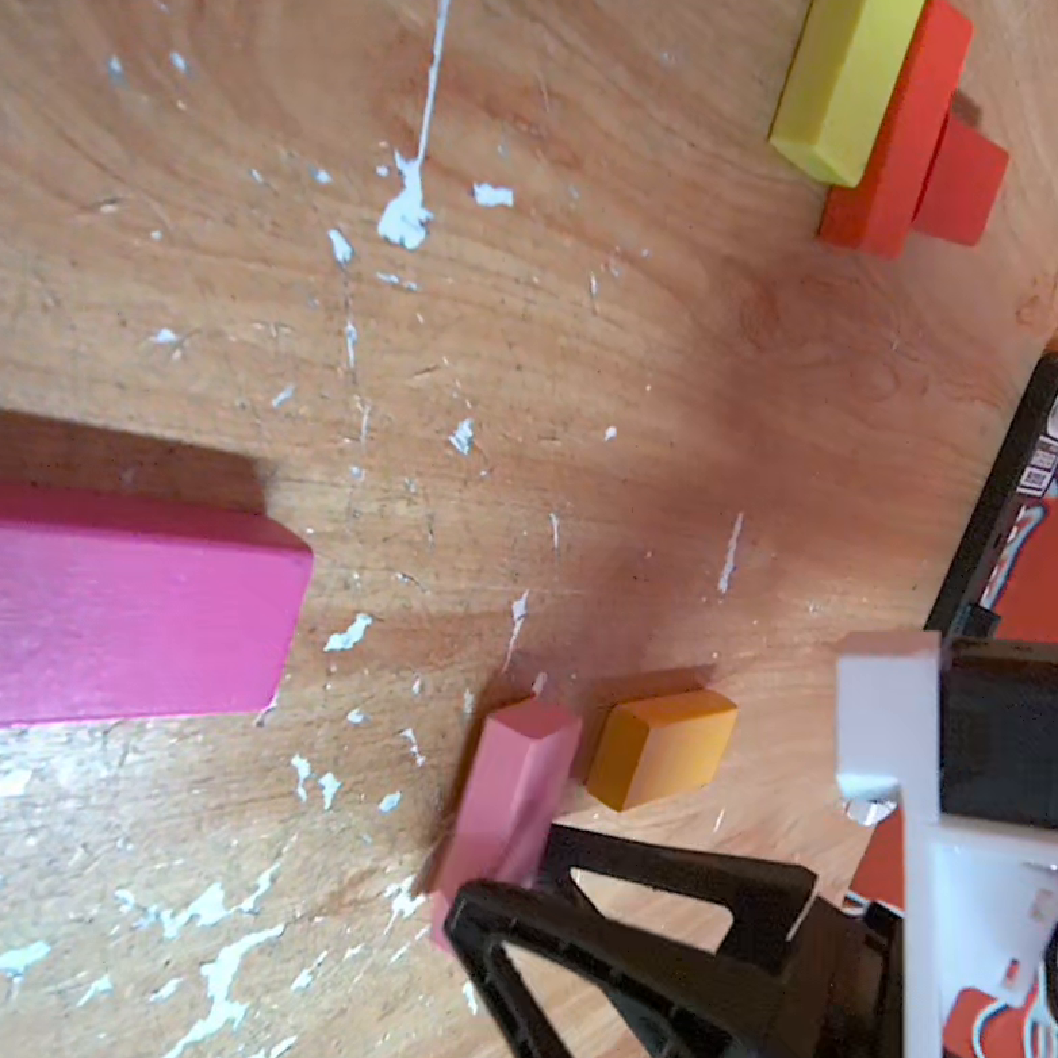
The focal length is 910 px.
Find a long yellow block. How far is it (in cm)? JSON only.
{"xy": [861, 64], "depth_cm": 21.6}
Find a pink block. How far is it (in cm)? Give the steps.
Position in the image: (58, 605)
Endpoints: (80, 719), (91, 493)
Size in the image = √((91 − 80)² + (719 − 493)²) = 226 px
Real size ≈ 3.0 cm
Distance = focal length × real size / size in the image = 910 × 3.0 / 226 = 12.1 cm
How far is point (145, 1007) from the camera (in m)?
0.183
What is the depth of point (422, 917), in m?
0.247
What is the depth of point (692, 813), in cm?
36.7
